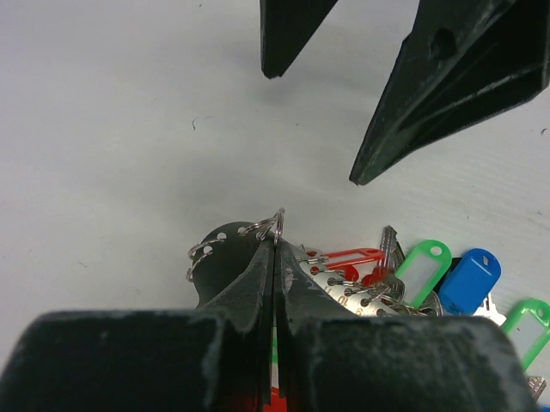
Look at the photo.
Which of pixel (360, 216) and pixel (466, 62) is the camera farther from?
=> Pixel (360, 216)
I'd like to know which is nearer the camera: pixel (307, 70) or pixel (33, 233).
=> Pixel (33, 233)
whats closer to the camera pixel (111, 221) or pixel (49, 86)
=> Pixel (111, 221)
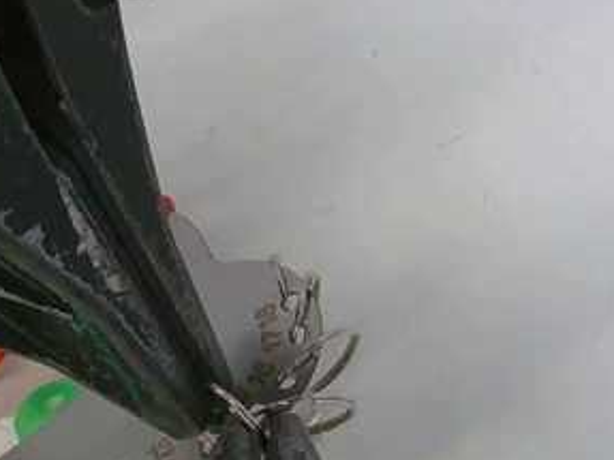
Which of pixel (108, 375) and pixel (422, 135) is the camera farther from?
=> Pixel (422, 135)
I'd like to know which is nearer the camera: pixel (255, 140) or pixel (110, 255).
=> Pixel (110, 255)
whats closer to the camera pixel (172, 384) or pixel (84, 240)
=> Pixel (84, 240)
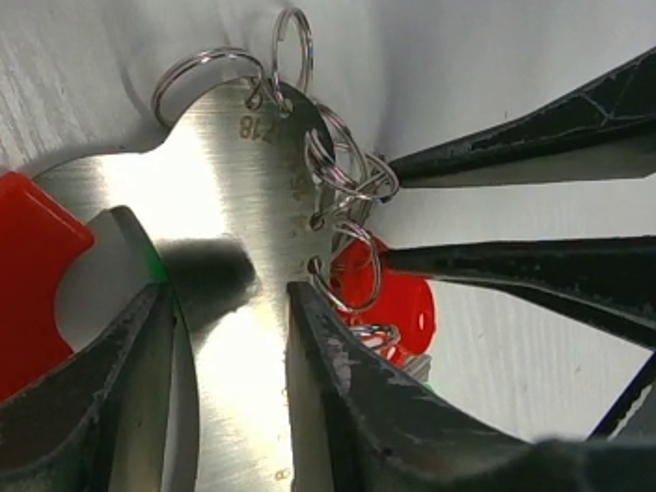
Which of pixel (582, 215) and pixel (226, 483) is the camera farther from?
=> Pixel (582, 215)
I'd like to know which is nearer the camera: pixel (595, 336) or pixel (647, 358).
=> Pixel (595, 336)
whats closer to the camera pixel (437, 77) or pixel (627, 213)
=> Pixel (437, 77)
